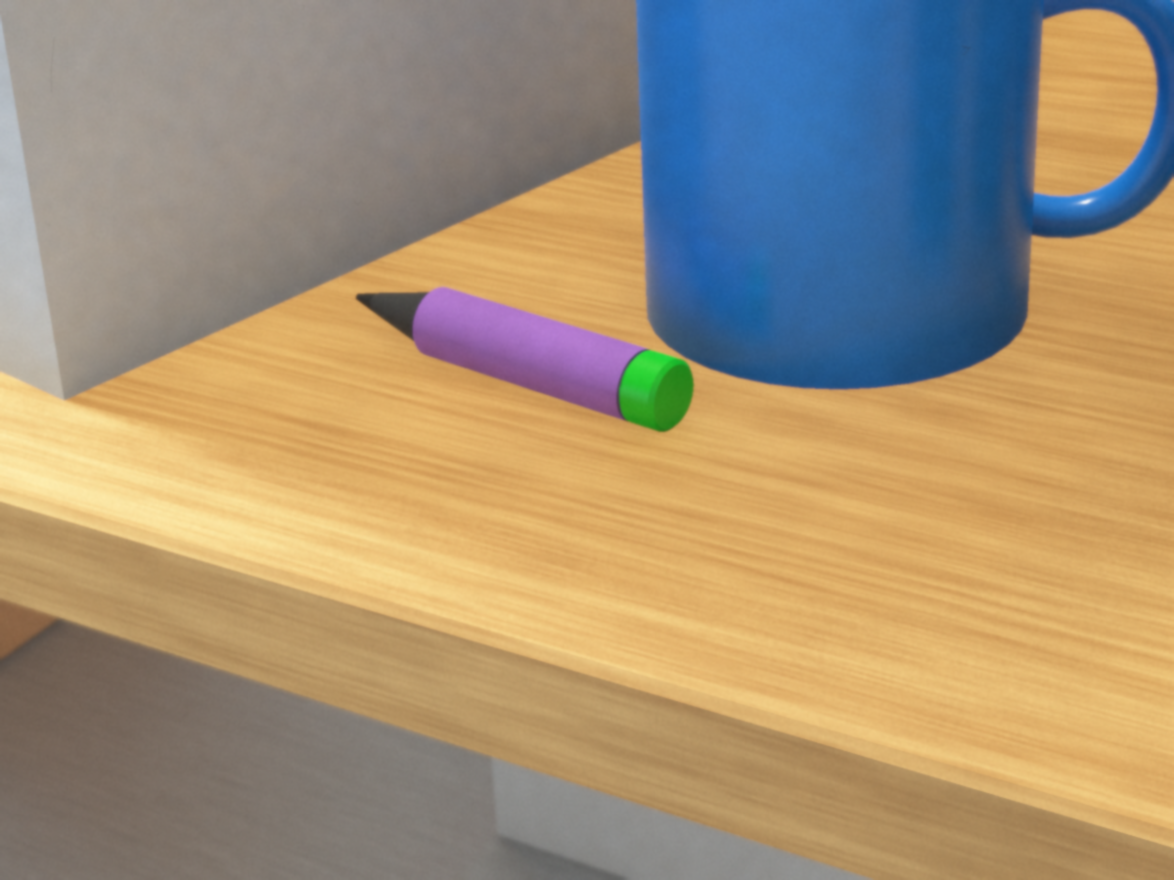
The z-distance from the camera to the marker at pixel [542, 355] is 0.52m.
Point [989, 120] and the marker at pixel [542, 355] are 0.11m apart.
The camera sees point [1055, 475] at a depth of 0.49m.
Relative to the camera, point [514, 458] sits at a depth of 0.51m.
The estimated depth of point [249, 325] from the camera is 0.57m.
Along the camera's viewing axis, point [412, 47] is 0.59m out.
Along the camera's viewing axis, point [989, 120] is 0.51m out.
